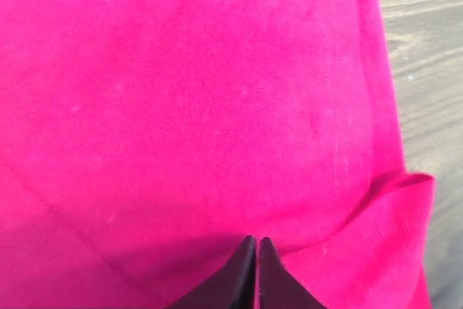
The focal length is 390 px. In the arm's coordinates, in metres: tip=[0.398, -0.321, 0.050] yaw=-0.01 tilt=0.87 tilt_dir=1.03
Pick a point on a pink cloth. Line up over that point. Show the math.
Pink cloth: at (158, 108)
Going straight down, the gripper lands at: (239, 237)
Gap right in the image ≈ -0.032 m
Gap up in the image ≈ 0.052 m
Image right, in the arm's axes = (cos(yaw), sin(yaw)) = (cos(-0.01), sin(-0.01)) = (1.000, -0.010)
Image up, in the arm's axes = (-sin(yaw), cos(yaw)) = (0.010, 1.000)
Move = gap right · image right + gap up · image up = -0.032 · (1.000, -0.010) + 0.052 · (0.010, 1.000) = (-0.031, 0.052) m
Target = tip + move = (0.398, -0.321) + (-0.031, 0.052) = (0.367, -0.269) m
Length of the move = √((-0.031)² + 0.052²) = 0.061 m
Lined up already (within 0.02 m)? 0.061 ≥ 0.02, so no
